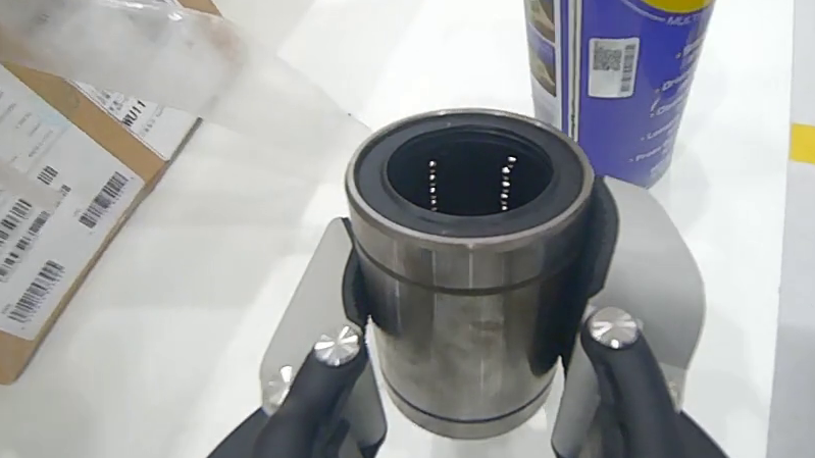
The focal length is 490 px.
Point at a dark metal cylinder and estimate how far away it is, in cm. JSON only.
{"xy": [463, 371], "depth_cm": 10.4}
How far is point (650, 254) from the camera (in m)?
0.090
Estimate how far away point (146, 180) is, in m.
0.286
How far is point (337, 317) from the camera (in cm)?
9.2
